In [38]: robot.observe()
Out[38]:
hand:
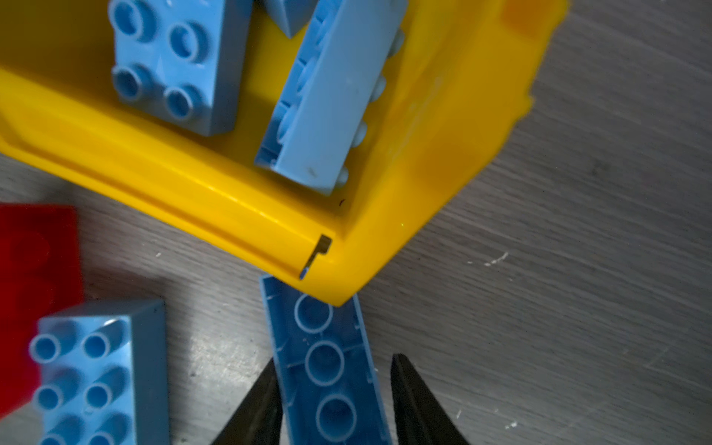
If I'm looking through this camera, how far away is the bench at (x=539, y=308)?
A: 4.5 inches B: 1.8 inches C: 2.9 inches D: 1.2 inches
A
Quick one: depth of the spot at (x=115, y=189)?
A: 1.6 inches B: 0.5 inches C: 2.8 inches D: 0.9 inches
C
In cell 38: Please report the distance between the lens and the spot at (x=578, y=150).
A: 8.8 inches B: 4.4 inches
B
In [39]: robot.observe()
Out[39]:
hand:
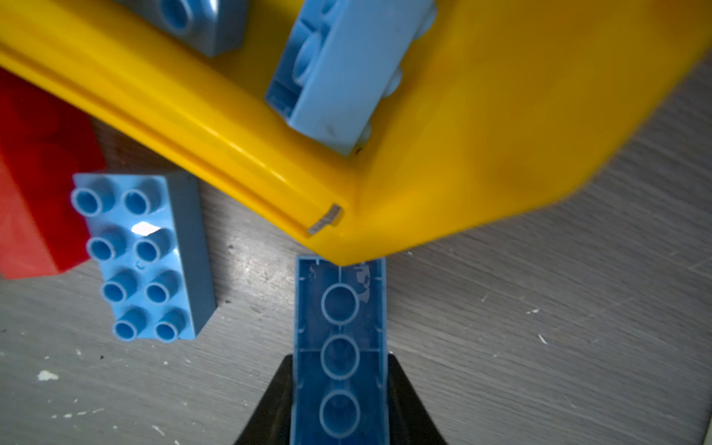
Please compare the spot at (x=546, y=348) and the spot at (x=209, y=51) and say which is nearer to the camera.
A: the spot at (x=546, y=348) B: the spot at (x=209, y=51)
B
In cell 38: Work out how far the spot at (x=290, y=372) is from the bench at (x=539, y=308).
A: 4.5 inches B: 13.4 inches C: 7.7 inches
A
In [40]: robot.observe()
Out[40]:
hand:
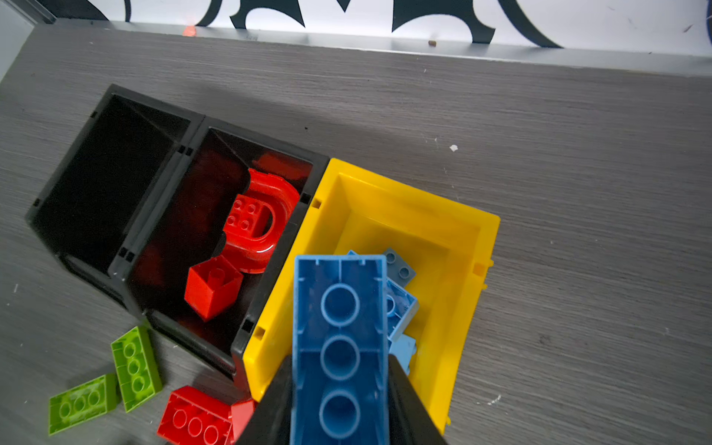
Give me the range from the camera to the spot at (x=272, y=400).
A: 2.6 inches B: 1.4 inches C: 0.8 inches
A
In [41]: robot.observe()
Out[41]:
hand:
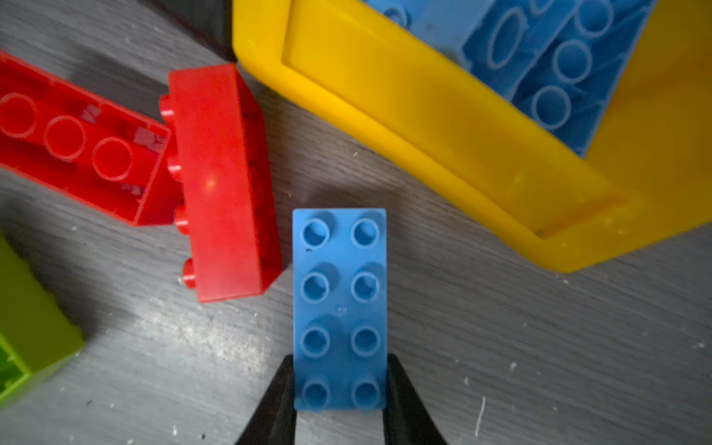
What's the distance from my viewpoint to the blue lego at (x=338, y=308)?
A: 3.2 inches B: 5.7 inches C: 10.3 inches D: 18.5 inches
A
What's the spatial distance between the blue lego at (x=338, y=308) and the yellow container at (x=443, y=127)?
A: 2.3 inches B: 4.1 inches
A
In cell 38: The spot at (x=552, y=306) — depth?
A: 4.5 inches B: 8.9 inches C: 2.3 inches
A
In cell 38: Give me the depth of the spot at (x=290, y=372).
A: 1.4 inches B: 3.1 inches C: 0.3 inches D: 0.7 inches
B
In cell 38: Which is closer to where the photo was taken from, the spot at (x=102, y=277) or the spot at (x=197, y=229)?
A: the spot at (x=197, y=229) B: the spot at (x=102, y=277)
A
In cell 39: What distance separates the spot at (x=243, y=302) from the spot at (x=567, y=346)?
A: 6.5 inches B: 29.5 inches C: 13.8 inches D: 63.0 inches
A
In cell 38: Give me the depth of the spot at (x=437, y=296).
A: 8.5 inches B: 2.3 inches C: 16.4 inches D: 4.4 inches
D
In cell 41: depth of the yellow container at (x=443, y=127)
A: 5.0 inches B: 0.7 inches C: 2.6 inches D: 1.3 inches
C
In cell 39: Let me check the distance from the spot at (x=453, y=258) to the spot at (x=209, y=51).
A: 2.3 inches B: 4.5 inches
B
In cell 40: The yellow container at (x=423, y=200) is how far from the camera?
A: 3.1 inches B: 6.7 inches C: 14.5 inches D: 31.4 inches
B
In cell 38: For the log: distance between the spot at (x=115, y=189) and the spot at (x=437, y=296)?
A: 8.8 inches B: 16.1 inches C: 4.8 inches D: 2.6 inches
C
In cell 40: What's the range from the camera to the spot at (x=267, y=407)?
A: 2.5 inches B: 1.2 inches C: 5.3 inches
A
